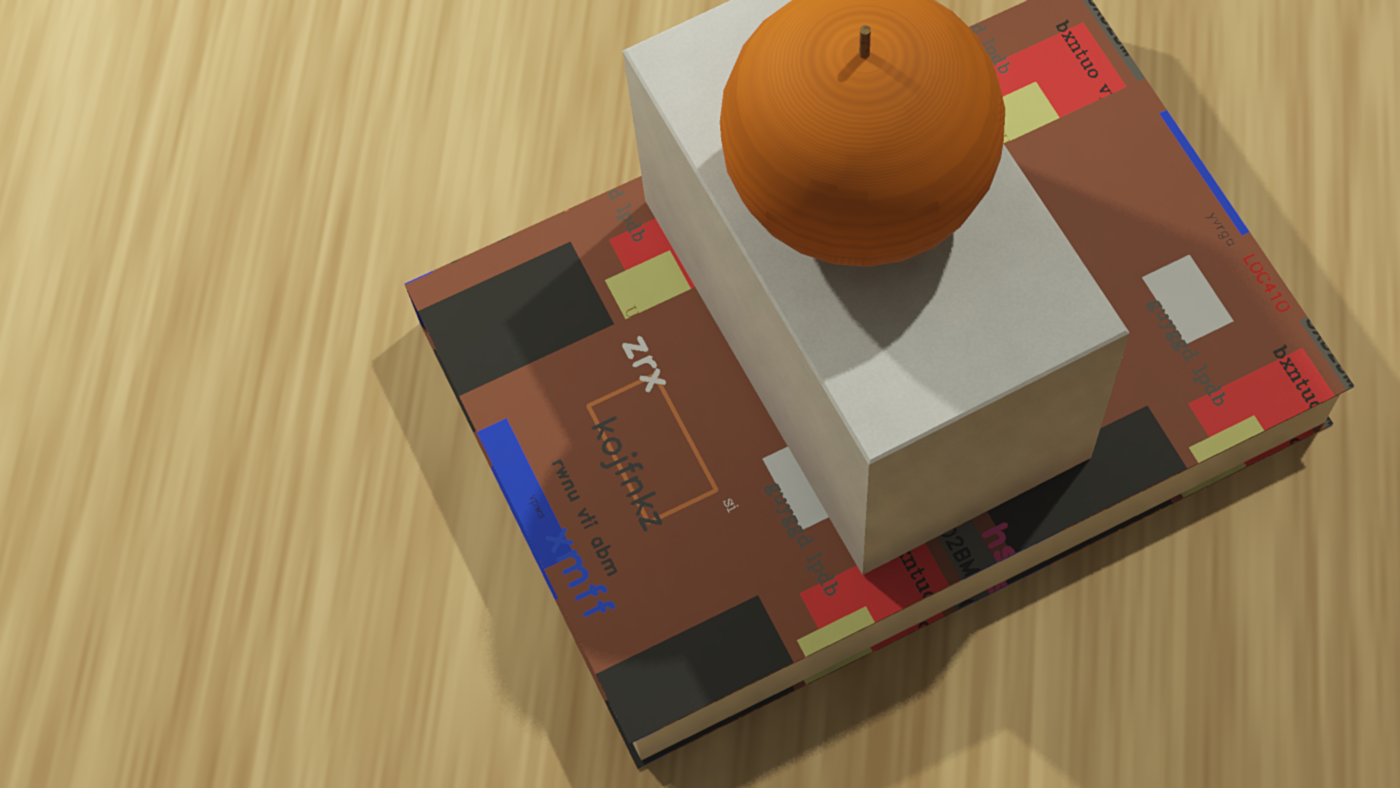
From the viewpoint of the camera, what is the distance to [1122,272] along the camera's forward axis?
25.20 inches

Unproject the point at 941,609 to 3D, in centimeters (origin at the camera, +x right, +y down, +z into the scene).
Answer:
(6.9, 6.2, 62.9)

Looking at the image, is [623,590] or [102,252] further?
[102,252]

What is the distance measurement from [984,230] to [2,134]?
0.340 meters

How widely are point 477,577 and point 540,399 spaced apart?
0.057 meters

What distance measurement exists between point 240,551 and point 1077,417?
9.83 inches

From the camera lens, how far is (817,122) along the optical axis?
0.500 m

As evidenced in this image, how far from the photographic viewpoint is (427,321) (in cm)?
64.5

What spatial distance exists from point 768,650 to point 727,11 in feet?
0.568

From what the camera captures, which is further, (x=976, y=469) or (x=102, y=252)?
(x=102, y=252)

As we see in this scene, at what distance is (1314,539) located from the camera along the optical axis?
0.635 meters

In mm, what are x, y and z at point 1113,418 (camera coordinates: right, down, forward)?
(117, 7, 622)

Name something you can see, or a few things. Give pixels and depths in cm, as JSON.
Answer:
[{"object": "box", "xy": [888, 348], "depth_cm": 54.1}]

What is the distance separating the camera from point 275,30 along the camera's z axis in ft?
2.369

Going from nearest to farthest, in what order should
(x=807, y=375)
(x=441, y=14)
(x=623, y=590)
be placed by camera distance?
(x=807, y=375) → (x=623, y=590) → (x=441, y=14)

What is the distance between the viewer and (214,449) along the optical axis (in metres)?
0.663

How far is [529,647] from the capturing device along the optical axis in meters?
0.634

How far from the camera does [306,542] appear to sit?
650 millimetres
